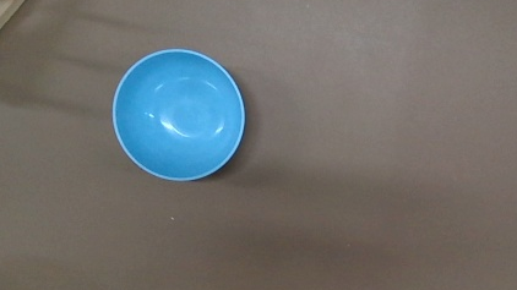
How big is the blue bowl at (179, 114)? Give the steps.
True size ≈ 13.7 cm
Edge pixels: (112, 115), (245, 115)
Apparent size = 245 - 112 = 133 px
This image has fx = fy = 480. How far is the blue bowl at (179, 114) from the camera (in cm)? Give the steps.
Distance = focal length · true size / apparent size = 480 · 13.7 / 133 = 49.4 cm
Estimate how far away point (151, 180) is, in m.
0.547
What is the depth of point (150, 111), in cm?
51.6
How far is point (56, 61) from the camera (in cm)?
52.9
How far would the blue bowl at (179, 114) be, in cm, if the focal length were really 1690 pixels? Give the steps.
Distance = focal length · true size / apparent size = 1690 · 13.7 / 133 = 174.1 cm
